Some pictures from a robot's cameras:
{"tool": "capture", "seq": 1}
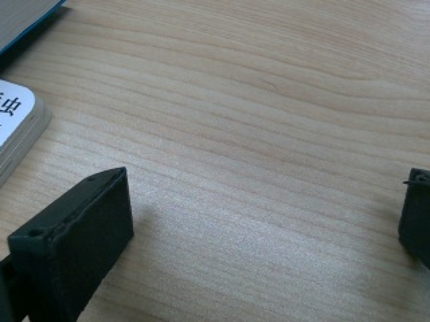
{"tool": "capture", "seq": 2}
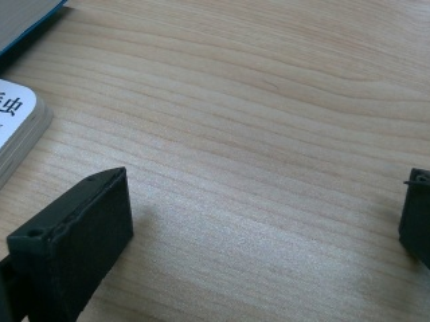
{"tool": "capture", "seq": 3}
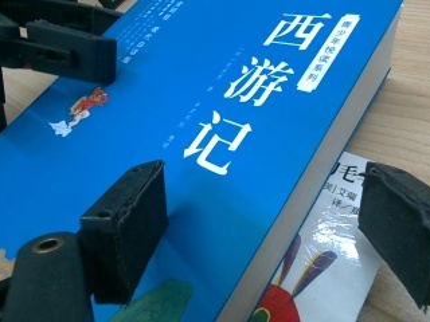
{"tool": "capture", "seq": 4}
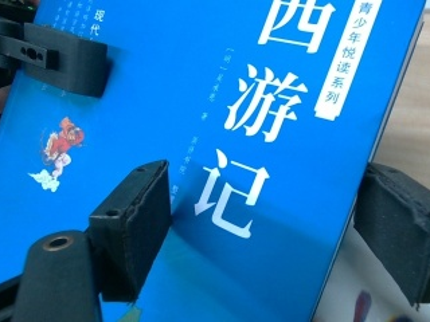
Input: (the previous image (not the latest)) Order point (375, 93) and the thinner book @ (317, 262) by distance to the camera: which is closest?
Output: The thinner book @ (317, 262).
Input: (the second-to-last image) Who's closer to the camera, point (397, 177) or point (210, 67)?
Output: Point (397, 177).
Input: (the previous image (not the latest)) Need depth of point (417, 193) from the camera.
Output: 2.6 in.
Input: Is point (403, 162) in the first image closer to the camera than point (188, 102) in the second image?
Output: Yes.
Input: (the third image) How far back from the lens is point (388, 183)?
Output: 2.9 in.
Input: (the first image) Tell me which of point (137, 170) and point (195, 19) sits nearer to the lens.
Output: Point (137, 170).
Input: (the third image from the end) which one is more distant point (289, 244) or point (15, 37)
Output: Point (15, 37).
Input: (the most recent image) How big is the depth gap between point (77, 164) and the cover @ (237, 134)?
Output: 2.4 in.
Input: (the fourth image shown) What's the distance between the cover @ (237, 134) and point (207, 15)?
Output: 2.4 in.
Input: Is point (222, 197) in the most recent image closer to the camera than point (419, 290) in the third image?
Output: No.
